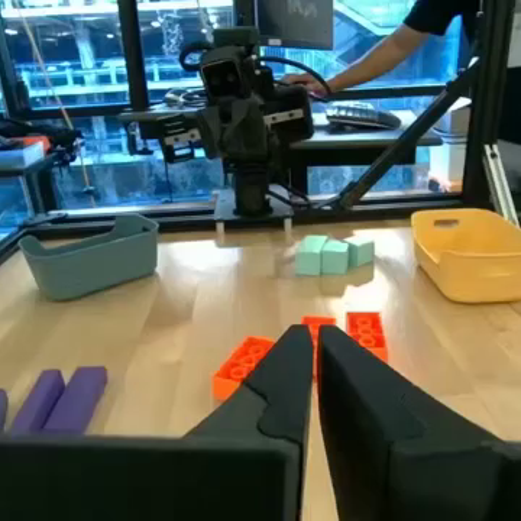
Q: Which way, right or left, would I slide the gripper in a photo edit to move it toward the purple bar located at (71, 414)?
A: left
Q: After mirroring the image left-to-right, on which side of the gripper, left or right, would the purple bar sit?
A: right
